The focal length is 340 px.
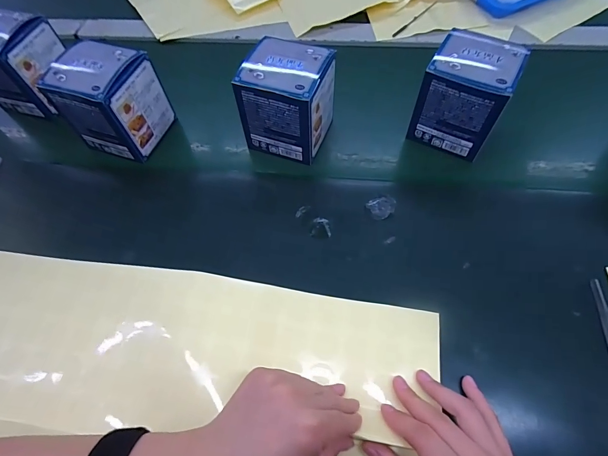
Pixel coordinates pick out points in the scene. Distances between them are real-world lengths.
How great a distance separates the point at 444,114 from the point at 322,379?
287 mm

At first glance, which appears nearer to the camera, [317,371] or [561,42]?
[317,371]

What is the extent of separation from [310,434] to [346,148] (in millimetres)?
495

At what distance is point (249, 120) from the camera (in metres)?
0.365

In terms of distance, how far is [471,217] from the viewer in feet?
1.257

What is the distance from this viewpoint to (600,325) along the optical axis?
0.286 m

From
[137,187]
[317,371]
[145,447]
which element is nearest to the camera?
[145,447]

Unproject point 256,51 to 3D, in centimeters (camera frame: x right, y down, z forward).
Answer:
(-4.8, -18.0, 34.4)

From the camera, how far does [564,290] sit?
30.6cm

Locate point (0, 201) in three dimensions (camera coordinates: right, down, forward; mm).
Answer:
(-365, -31, 406)

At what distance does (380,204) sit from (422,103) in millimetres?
117

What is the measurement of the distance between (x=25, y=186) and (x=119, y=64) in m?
0.199

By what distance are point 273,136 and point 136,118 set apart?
0.496 feet

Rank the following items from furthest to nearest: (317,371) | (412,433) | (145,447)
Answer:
(317,371) > (412,433) > (145,447)

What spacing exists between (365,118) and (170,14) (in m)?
0.354

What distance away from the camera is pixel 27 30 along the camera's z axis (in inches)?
15.43

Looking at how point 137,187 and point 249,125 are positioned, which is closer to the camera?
point 249,125

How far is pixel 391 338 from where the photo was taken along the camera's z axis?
29.7 cm

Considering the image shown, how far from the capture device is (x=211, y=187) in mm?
428

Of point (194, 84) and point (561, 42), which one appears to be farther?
point (194, 84)

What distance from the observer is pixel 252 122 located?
14.39 inches

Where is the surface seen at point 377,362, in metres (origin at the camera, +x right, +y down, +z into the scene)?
(0.062, 0.113, 0.285)

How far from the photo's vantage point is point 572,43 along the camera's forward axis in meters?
0.475
